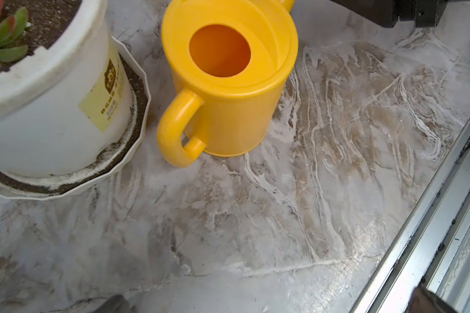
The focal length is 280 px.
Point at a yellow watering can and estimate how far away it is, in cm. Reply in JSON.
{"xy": [228, 25], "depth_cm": 19.8}
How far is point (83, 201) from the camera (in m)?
0.25
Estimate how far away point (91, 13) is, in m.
0.15
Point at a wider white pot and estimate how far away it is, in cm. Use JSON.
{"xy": [20, 126], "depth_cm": 16.0}
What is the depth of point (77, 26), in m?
0.15
